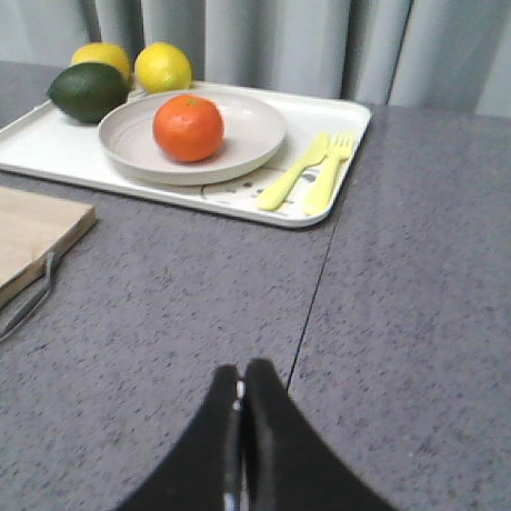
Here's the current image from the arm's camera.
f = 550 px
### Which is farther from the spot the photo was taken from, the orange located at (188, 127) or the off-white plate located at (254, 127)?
The off-white plate.

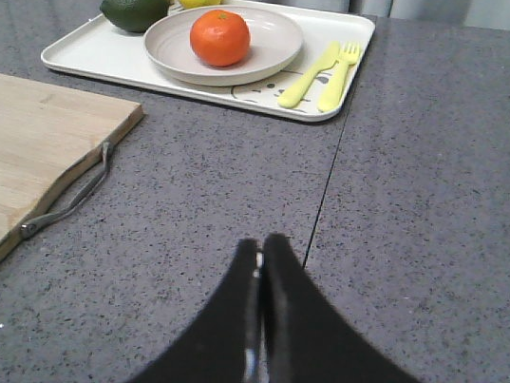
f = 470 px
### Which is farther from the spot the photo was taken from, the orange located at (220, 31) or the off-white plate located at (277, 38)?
The off-white plate.

